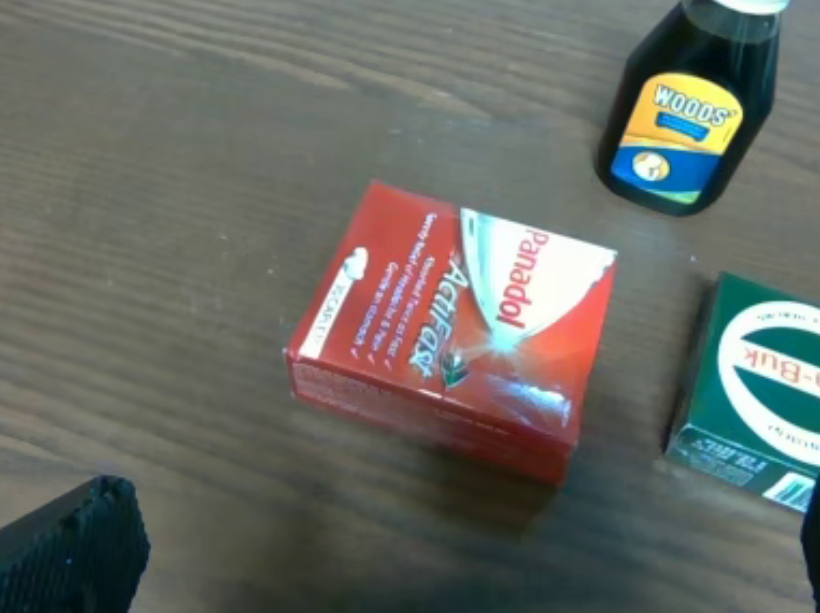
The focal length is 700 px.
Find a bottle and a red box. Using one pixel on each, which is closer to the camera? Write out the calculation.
Bottle: at (694, 100), depth: about 23.8 cm
Red box: at (444, 340), depth: about 20.4 cm
Comparison: 20.4 < 23.8
Closer: red box
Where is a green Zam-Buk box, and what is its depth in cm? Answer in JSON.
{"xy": [793, 409], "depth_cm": 20.7}
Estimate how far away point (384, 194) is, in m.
0.236
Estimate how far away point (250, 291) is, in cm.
24.4
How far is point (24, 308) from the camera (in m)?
0.232
